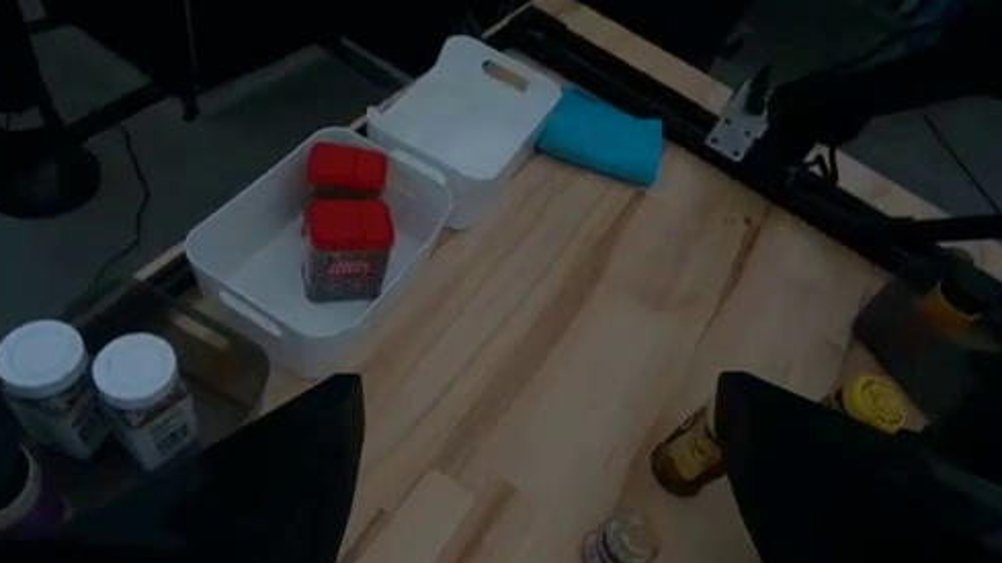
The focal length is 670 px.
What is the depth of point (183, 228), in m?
1.558
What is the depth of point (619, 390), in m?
0.603
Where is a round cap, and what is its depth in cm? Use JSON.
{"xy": [42, 349], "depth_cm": 38.0}
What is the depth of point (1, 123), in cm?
138.9
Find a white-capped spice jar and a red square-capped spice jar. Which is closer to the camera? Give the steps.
White-capped spice jar: at (146, 400), depth ≈ 38.1 cm
Red square-capped spice jar: at (347, 224), depth ≈ 52.2 cm
Depths: 38.1 < 52.2
Closer to the camera: white-capped spice jar
